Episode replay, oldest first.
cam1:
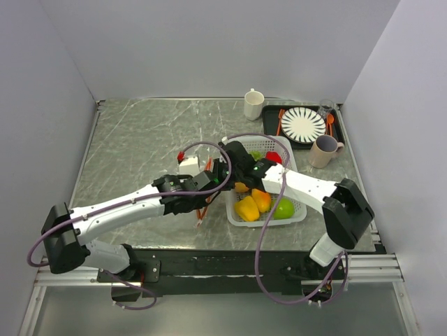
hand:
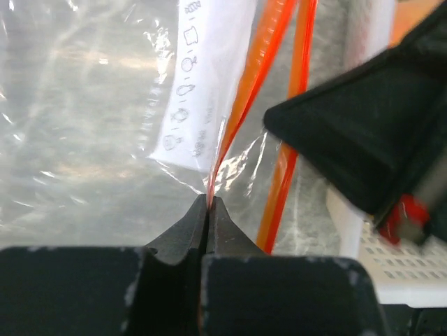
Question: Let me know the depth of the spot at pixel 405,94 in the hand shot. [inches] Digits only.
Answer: 3.7

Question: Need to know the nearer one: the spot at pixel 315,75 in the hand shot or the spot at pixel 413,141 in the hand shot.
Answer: spot at pixel 413,141 in the hand shot

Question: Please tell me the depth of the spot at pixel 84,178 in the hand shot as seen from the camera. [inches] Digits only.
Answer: 10.4

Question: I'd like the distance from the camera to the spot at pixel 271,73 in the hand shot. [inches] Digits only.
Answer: 10.4

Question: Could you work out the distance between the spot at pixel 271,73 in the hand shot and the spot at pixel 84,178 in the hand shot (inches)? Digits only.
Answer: 8.2

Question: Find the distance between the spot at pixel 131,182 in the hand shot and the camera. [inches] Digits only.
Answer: 10.7

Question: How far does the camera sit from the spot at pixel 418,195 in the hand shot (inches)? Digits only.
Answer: 3.3

